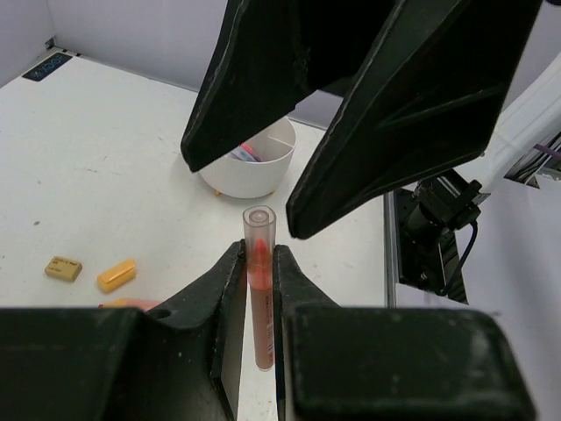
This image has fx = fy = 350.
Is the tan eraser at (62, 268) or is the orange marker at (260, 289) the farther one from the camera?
the tan eraser
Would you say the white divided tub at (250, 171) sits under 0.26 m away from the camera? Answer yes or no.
no
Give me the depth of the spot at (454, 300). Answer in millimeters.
512 mm
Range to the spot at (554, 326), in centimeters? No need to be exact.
52 cm
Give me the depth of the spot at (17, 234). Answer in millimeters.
429 mm
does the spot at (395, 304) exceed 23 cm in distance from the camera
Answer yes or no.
yes
